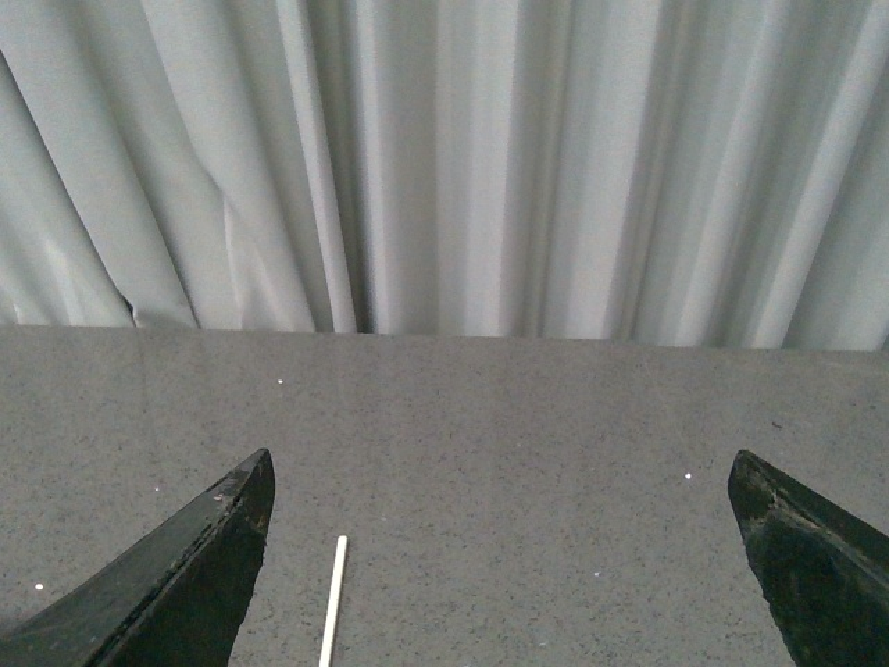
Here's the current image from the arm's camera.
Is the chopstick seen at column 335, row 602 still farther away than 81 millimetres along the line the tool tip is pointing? Yes.
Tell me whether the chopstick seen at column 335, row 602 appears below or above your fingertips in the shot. In the shot, the chopstick seen at column 335, row 602 is below the fingertips.
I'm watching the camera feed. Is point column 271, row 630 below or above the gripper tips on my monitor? Point column 271, row 630 appears below the gripper tips in the shot.
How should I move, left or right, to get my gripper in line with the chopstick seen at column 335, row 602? I'm going with left.
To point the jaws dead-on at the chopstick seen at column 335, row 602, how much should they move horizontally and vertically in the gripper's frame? It's 86 millimetres to the left and 284 millimetres down.
